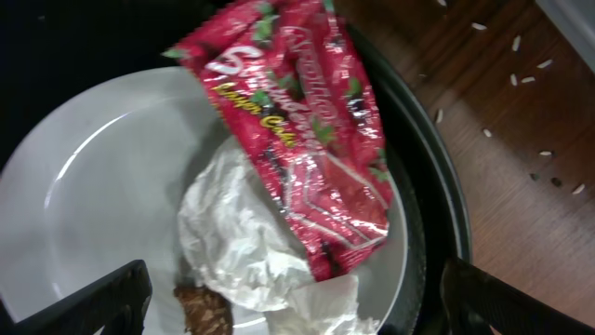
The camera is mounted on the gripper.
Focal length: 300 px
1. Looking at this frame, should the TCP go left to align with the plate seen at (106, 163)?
Yep
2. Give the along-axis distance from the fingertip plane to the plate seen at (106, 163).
0.05 meters forward.
